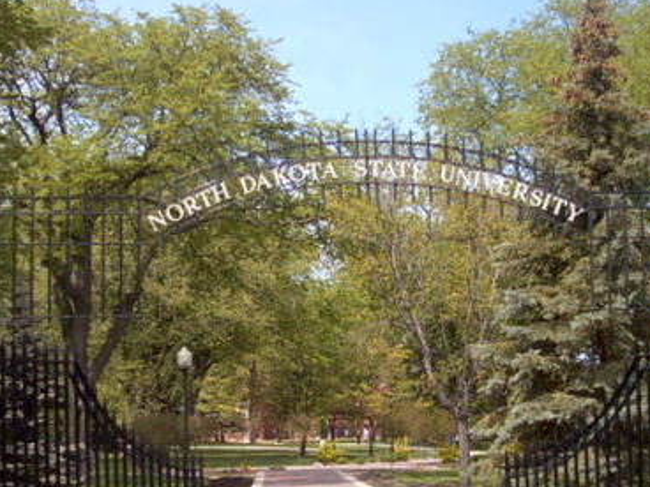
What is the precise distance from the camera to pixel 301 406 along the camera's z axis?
46.7m

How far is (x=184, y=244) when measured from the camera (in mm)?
26598

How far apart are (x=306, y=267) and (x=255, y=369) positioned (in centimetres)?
1294

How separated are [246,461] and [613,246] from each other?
29329mm

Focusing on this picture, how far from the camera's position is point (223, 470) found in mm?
36836

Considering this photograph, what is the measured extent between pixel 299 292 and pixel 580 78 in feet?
70.2

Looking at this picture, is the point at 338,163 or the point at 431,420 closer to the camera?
the point at 338,163

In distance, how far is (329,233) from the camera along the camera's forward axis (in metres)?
26.3

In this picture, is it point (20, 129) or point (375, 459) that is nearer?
point (20, 129)

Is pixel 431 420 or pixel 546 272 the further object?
pixel 431 420

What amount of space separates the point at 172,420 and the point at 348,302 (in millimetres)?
8389

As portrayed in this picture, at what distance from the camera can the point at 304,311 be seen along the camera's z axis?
3733cm

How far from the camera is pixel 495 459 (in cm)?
1649

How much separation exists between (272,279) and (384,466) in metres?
8.66

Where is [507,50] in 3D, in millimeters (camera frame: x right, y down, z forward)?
(6704, -7069, 37789)

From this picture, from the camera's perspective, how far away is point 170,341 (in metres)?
39.7

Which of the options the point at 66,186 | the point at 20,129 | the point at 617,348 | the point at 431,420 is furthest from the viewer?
the point at 431,420

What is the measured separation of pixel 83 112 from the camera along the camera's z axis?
80.8 feet

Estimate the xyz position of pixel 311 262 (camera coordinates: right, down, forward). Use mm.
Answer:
(-457, 650, 35242)

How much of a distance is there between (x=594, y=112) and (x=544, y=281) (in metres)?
2.86

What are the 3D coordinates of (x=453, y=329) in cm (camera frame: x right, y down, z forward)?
(368, 246, 2916)

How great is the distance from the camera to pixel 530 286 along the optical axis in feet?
55.6

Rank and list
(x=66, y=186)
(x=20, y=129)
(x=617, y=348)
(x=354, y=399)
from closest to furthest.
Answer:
(x=617, y=348)
(x=66, y=186)
(x=20, y=129)
(x=354, y=399)
